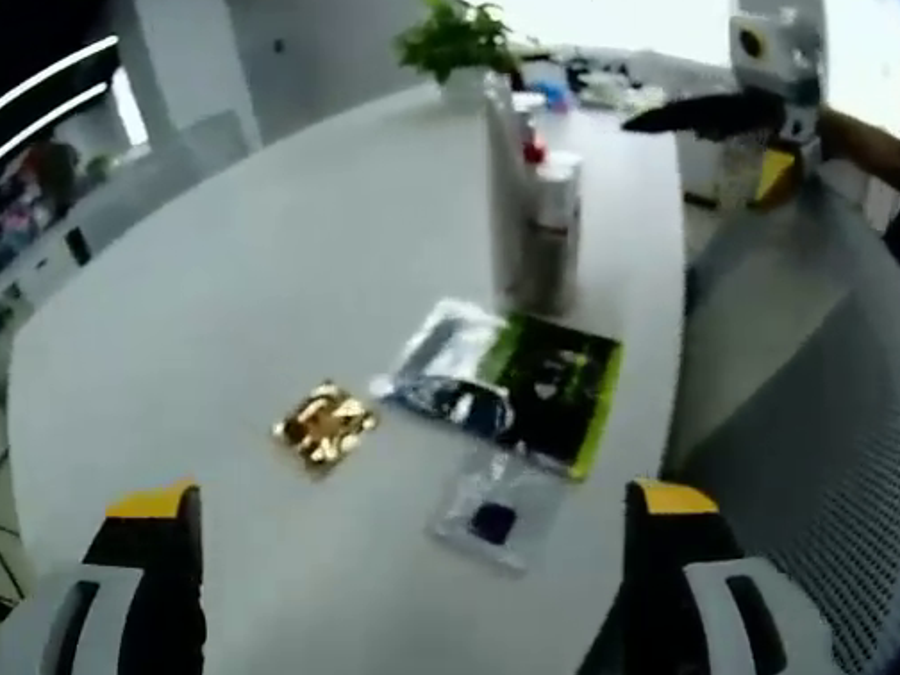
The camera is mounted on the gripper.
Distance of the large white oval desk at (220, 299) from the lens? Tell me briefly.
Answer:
42.4cm or so.
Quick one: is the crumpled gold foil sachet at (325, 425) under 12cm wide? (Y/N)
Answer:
Y
